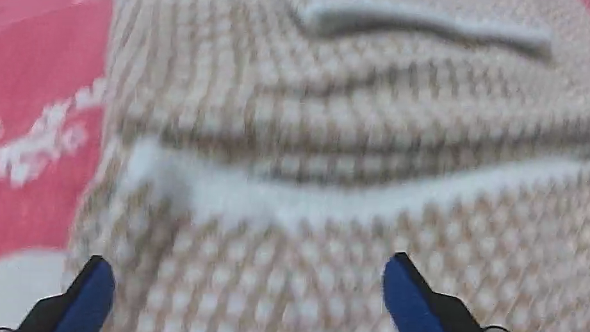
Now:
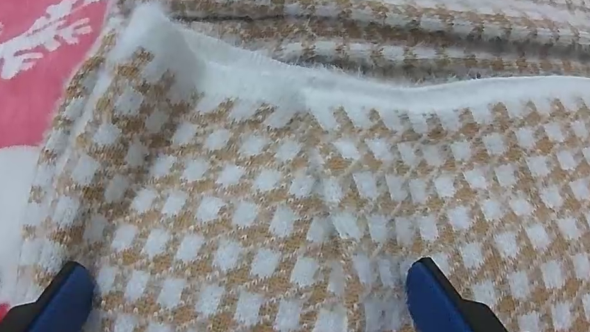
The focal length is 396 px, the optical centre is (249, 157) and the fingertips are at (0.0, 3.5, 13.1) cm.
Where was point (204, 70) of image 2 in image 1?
[194, 193]
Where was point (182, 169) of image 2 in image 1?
[184, 272]
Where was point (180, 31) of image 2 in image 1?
[174, 164]
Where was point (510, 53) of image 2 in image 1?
[445, 154]
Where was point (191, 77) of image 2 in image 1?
[185, 200]
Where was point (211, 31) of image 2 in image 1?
[197, 156]
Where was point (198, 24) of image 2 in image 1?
[185, 149]
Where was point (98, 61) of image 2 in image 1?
[107, 185]
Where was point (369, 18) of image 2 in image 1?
[325, 140]
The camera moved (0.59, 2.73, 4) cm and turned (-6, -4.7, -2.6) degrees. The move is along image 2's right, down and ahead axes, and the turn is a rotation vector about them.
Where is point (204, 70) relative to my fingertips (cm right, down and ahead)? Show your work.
Match in image 1: (194, 193)
Lens distortion: small
With the camera's turn undone = (194, 193) rotated by (6, 4.7, 2.6) degrees = (226, 150)
Disparity in y = 150 - 70 = 80 px
Pixels from centre = 150 - 157 = -7 px
Depth = (focal length * move down - pixels from centre * move ahead) / disparity = (396 * 2.73 - (-7) * 4) / 80 = (1081.08 - (-28)) / 80 = 1109.08 / 80 = 13.9 cm
Right of the camera = (x - centre x) * depth / focal length = (204 - 249) * 13.9 / 396 = -1.6 cm
Down from the camera = (y - centre y) * depth / focal length = (70 - 157) * 13.9 / 396 = -3.1 cm
Offset = (right, down, depth) - fingertips = (-1.6, -3.1, 13.9) - (0.0, 3.5, 13.1) = (-1.6, -6.6, 0.8) cm
Between the fingers? no
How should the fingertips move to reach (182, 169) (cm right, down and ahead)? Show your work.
Match in image 1: (184, 272)
Lens distortion: too large to triangulate
Depth ~ 12.6 cm
Right of the camera = (x - centre x) * depth / focal length = (182 - 249) * 12.6 / 396 = -2.1 cm
Down from the camera = (y - centre y) * depth / focal length = (169 - 157) * 12.6 / 396 = 0.4 cm
Offset = (right, down, depth) - fingertips = (-2.1, 0.4, 12.6) - (0.0, 3.5, 13.1) = (-2.1, -3.1, -0.5) cm
Between the fingers? no
